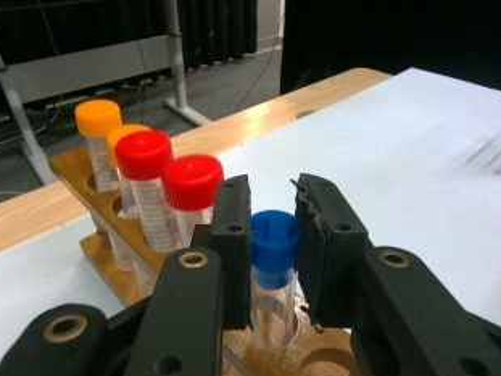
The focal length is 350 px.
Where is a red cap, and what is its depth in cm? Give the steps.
Position in the image: (194, 173)
Edges: (165, 188), (222, 176)
Size in pixels = sqrt((222 - 165)**2 + (188 - 176)**2) = 58 px
True size ~ 1.9 cm
Distance from the camera = focal length * true size / size in pixels = 350 * 1.9 / 58 = 11.5 cm
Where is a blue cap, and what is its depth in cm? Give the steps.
Position in the image: (274, 223)
Edges: (275, 210), (275, 288)
Size in pixels = 288 - 210 = 78 px
True size ~ 2.0 cm
Distance from the camera = focal length * true size / size in pixels = 350 * 2.0 / 78 = 9.0 cm
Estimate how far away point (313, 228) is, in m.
0.082
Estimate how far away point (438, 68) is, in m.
1.068
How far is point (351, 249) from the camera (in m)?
0.075
